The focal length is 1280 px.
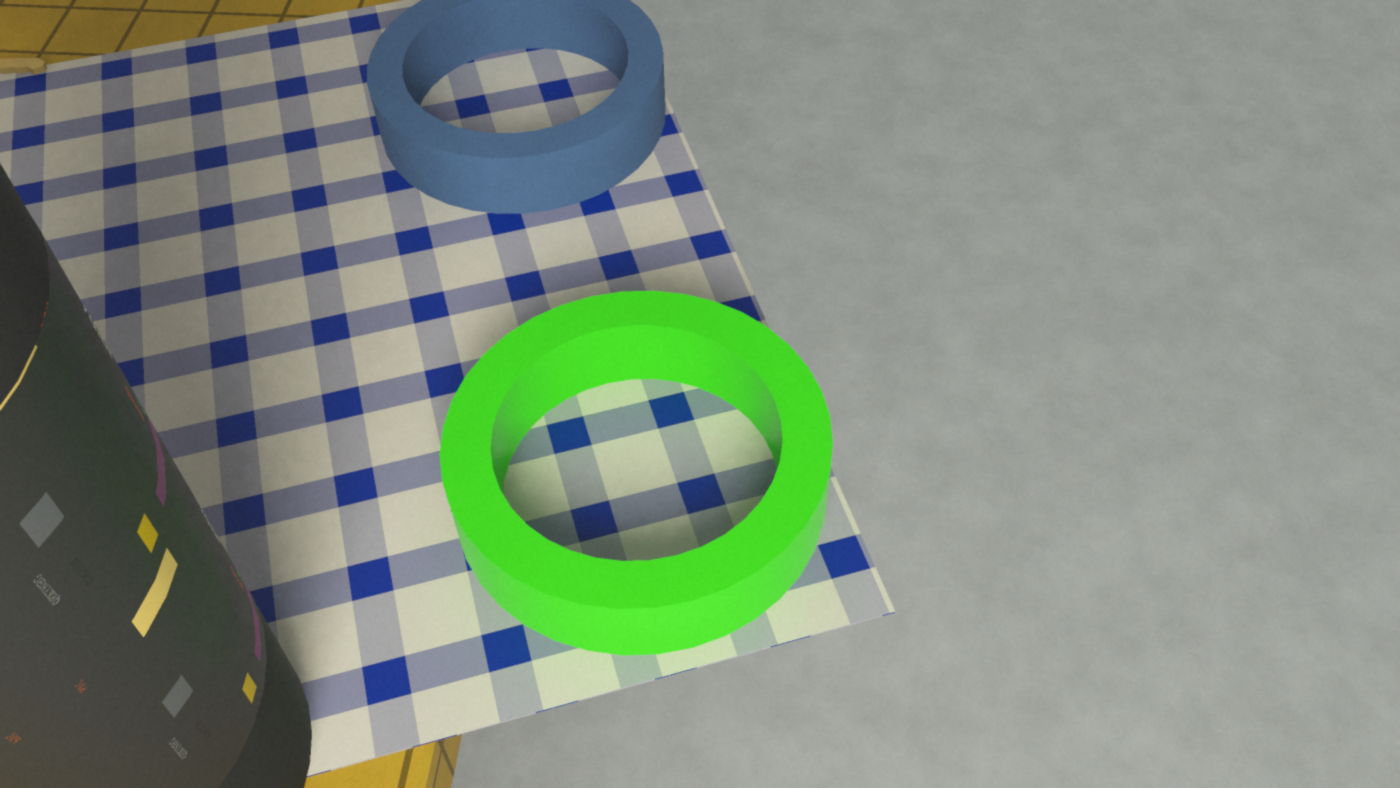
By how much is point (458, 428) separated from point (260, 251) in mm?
121

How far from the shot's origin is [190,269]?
1.331ft

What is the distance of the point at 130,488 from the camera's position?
0.693ft

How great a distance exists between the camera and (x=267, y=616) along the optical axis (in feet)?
1.079

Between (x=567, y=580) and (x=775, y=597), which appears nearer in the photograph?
(x=567, y=580)

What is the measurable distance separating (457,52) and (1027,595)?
1057 mm

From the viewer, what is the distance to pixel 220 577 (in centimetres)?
25.3

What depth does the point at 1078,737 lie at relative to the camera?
1.265 m

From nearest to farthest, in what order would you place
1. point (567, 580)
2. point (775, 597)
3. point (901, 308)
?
point (567, 580) → point (775, 597) → point (901, 308)

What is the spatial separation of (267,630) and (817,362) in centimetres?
130.3

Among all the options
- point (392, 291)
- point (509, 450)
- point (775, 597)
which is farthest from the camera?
point (392, 291)

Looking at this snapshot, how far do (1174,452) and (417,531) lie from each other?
129.3cm

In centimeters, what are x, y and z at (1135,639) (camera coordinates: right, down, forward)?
(45.3, 25.5, 133.0)

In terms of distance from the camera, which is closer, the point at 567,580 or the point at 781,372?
the point at 567,580

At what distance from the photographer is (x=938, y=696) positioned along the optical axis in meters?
1.294

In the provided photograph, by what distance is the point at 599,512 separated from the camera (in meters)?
0.347

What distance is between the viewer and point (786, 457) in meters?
0.329

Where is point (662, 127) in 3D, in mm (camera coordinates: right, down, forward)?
(-13, -92, 444)

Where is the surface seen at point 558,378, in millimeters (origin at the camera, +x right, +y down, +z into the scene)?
(-40, -4, 362)

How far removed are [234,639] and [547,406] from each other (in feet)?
0.424

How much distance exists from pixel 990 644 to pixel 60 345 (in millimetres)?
1235

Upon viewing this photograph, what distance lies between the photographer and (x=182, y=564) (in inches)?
9.12
